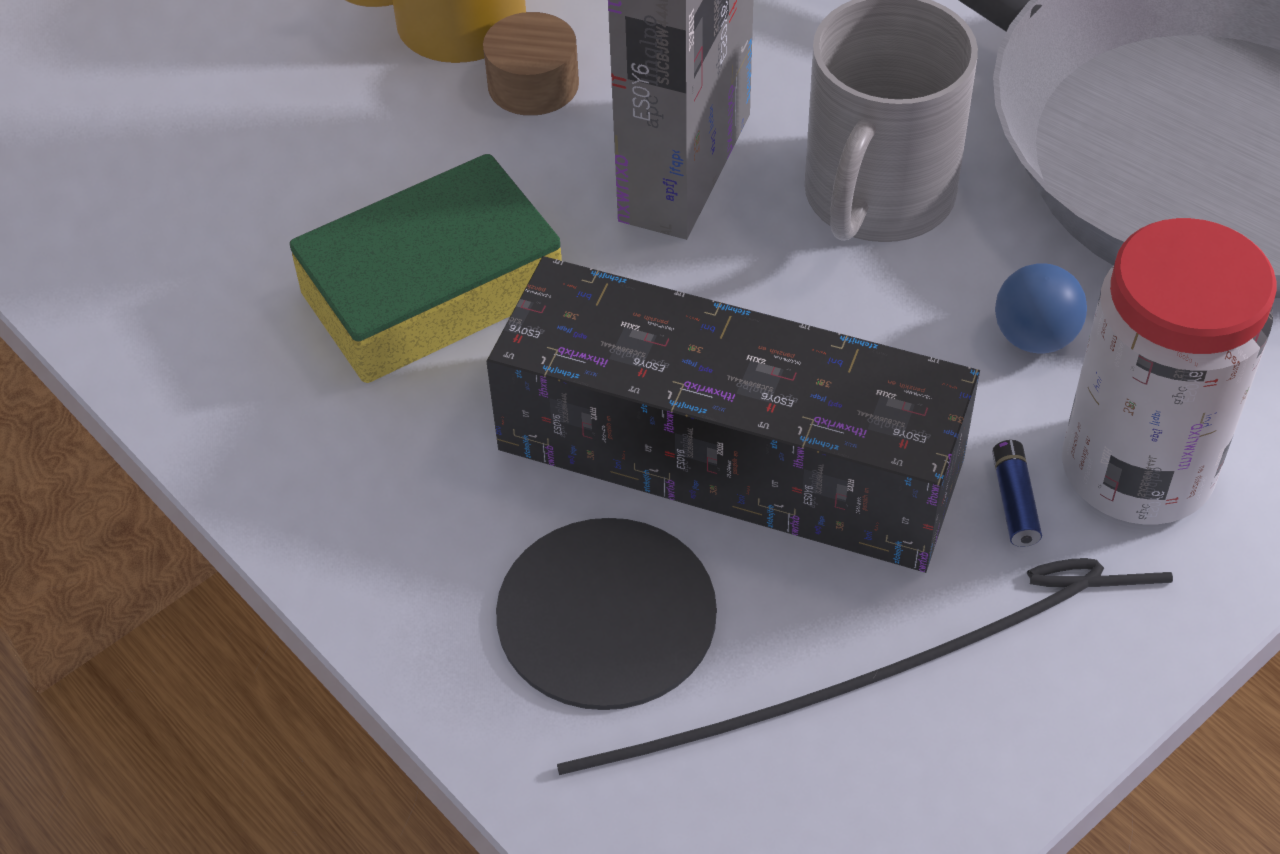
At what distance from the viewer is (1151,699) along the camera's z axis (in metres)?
0.829

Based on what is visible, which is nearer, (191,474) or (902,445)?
(902,445)

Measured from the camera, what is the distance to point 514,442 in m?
0.906

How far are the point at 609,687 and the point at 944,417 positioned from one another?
0.601ft

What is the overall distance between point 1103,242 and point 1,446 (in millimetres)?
958

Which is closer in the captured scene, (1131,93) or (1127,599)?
(1127,599)

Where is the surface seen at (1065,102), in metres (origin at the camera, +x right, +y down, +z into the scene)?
(0.226, -0.172, 1.045)

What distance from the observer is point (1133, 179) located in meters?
1.009

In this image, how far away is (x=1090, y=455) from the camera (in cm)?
86.3

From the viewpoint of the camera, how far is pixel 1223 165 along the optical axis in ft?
3.325

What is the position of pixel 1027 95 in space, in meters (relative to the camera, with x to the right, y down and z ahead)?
(0.203, -0.173, 1.028)

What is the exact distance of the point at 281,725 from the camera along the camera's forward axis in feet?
5.784

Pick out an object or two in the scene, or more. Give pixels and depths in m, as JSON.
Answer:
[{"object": "coaster", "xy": [606, 613], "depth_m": 0.856}, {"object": "ball", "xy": [1041, 308], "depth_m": 0.913}]

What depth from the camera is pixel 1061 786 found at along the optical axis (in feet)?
2.642

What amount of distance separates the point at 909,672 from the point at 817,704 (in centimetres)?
4.3

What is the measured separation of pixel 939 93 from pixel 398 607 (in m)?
0.346

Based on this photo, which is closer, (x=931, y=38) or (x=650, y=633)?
(x=650, y=633)

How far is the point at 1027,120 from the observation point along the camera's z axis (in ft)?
3.354
